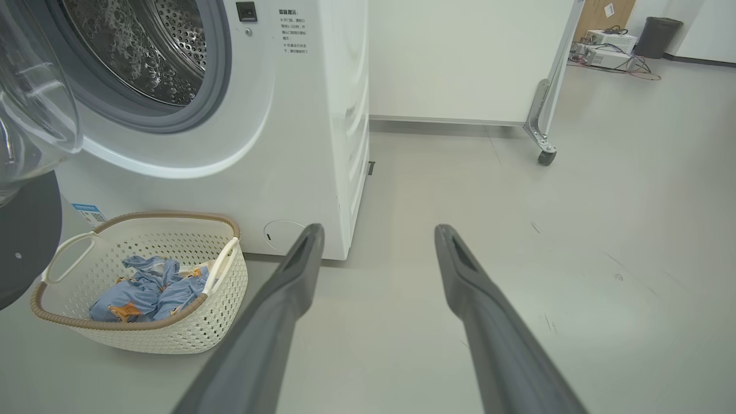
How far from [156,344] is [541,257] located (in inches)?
29.11

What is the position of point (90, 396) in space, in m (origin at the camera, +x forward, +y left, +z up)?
(0.426, 0.433, -0.268)

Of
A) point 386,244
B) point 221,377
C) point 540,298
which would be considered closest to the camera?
point 221,377

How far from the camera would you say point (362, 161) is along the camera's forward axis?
750mm

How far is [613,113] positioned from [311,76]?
1.503 meters

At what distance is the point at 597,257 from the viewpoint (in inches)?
24.13

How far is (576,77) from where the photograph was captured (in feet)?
5.476

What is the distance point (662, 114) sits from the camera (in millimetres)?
1245

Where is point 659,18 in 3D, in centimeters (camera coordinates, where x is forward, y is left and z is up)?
(202.7, -223.4, 158.3)

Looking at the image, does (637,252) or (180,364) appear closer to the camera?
(180,364)

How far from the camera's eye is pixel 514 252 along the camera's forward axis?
63.2 cm

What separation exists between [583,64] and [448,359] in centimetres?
239.0

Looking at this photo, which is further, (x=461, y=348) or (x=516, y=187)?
(x=516, y=187)

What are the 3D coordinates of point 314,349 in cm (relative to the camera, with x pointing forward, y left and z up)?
(48.1, 8.9, -20.8)

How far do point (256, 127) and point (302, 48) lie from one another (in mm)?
138

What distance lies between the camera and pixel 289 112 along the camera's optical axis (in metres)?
0.387

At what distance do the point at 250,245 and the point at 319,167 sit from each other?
25.1 cm

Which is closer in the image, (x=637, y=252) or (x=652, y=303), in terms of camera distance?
(x=652, y=303)

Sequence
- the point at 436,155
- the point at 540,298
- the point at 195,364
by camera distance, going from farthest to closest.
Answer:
the point at 436,155 → the point at 540,298 → the point at 195,364

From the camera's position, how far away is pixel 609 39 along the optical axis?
2.005 meters

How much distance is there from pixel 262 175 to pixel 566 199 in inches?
30.65

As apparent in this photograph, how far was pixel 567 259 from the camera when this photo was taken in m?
0.613

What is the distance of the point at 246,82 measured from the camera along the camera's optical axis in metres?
0.384
